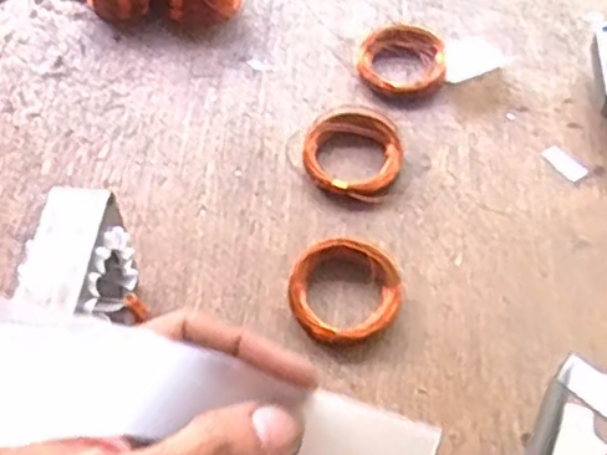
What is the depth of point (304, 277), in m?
0.360
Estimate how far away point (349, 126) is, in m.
0.416
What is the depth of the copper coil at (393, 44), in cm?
45.7
